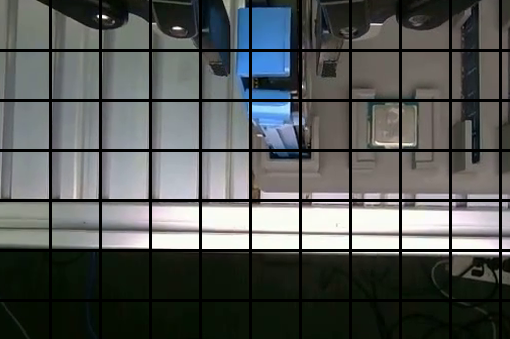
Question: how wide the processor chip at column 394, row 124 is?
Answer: 1.3 inches

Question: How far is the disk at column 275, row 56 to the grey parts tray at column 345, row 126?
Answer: 6.1 inches

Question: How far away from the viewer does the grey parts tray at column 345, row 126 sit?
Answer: 11.7 inches

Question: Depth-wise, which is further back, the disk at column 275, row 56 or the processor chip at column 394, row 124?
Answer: the processor chip

